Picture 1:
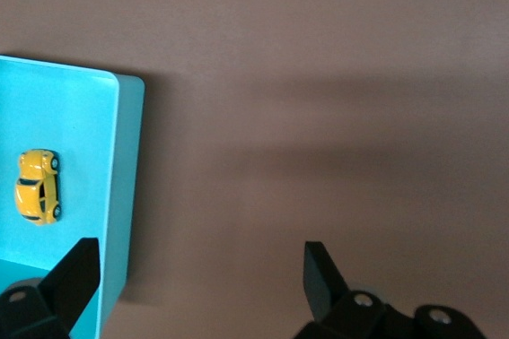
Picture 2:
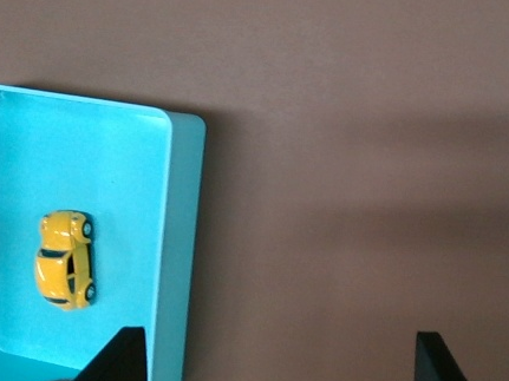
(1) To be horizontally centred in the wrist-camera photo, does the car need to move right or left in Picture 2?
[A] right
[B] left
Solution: A
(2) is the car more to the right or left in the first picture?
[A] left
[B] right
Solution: A
